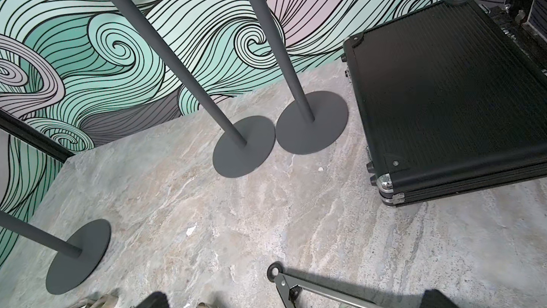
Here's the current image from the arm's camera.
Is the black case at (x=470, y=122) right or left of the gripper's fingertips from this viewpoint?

Right.

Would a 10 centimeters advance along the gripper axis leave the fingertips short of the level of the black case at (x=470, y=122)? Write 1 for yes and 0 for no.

1

